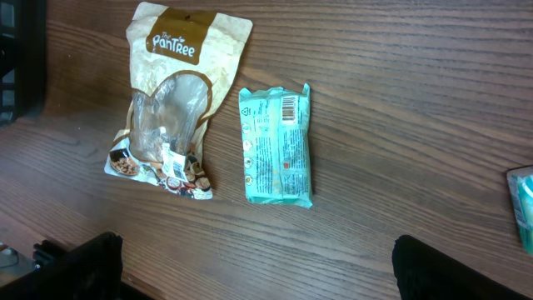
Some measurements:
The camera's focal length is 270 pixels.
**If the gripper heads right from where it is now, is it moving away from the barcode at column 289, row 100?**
no

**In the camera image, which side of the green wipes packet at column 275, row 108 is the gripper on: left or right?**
left

